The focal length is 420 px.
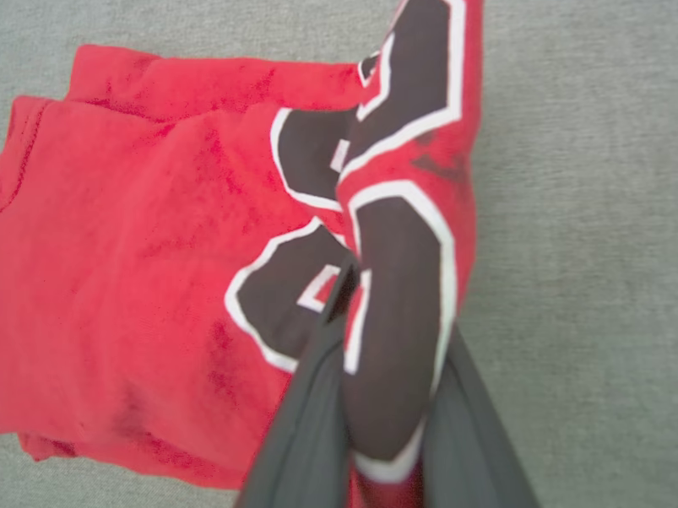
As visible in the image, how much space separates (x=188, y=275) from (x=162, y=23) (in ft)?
0.47

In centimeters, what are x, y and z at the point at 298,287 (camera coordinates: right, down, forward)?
(-0.9, 0.8, 9.8)

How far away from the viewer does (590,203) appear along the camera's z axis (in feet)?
0.46

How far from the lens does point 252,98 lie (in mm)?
157

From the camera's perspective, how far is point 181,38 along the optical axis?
194 mm

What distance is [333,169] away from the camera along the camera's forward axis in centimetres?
11.4

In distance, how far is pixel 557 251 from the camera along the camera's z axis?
0.459 ft

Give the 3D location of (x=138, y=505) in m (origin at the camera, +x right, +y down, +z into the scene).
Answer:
(-0.081, 0.102, 0.177)

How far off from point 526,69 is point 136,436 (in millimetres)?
194

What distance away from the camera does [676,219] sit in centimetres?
13.1

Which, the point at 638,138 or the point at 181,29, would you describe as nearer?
the point at 638,138

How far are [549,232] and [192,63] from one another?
0.15 m

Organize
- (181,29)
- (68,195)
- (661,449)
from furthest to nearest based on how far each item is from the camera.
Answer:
(181,29), (68,195), (661,449)

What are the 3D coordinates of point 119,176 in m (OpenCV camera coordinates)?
(-0.079, -0.028, 0.155)

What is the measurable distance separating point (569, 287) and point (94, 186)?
0.17 meters

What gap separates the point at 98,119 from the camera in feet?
0.54

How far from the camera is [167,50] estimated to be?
0.20m

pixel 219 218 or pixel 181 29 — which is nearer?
pixel 219 218

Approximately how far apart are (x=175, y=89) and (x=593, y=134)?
0.530 ft

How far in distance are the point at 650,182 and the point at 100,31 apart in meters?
0.26

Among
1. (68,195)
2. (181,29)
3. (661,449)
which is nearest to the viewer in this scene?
(661,449)

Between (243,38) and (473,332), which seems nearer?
(473,332)

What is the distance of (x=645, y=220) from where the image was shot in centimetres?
13.3
